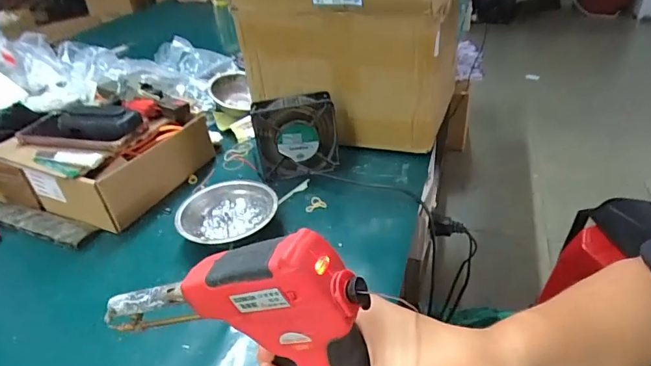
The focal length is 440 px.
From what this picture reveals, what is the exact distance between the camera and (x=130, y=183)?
60.2 centimetres

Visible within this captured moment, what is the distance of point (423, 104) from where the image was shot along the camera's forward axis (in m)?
0.639

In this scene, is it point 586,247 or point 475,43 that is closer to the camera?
point 586,247

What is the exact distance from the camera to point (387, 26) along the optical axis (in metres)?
0.609

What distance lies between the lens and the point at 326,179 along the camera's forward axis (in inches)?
25.61

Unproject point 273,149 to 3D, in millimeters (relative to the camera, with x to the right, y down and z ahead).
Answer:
(-78, -50, 663)

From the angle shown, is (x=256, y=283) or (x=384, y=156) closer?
(x=256, y=283)

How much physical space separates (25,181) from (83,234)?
0.120 meters

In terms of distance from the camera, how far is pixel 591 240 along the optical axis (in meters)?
0.844

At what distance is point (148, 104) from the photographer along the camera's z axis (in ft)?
2.181

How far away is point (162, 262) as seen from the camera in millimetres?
559

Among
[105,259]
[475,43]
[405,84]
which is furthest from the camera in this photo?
[475,43]

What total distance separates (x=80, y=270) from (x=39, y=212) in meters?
0.168

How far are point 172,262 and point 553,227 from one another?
1.384 m

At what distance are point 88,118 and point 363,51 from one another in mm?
403

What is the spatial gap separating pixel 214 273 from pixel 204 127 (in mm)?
534

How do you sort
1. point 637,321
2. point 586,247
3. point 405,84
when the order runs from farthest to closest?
point 586,247 > point 405,84 > point 637,321

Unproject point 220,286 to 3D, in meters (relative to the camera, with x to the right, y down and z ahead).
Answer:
(-0.051, 0.051, 0.217)

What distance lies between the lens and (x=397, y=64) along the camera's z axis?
2.165 feet

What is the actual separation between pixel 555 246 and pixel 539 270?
0.142m

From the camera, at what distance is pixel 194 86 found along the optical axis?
2.892 ft

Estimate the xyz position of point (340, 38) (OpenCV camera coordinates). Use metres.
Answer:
(0.023, -0.210, 0.635)
